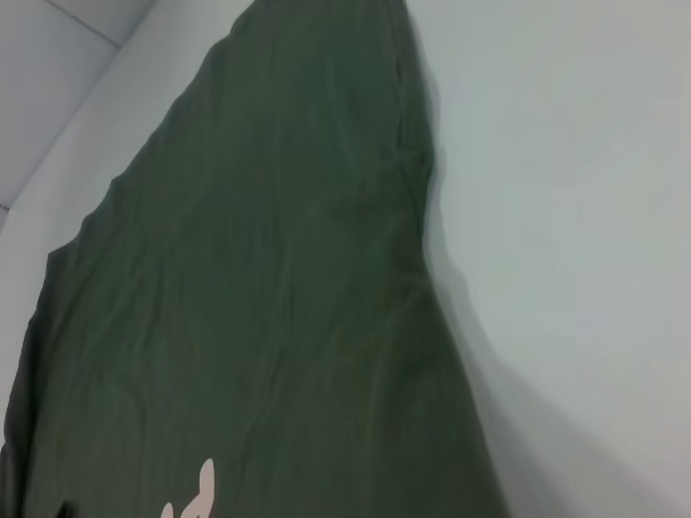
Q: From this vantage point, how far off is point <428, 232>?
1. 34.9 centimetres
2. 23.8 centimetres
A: 1.
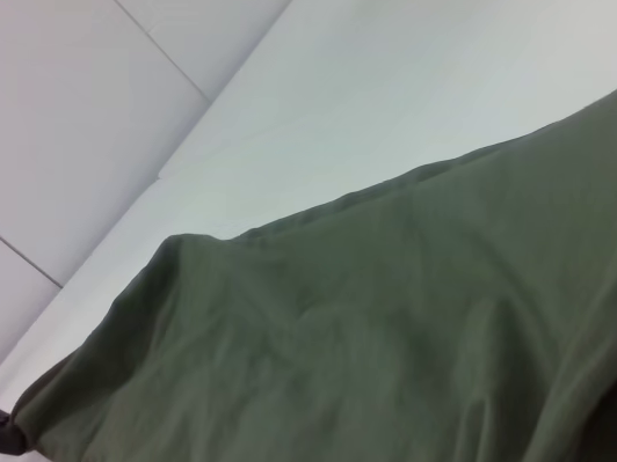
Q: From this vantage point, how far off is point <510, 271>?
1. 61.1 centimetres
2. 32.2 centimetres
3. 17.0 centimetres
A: 2.
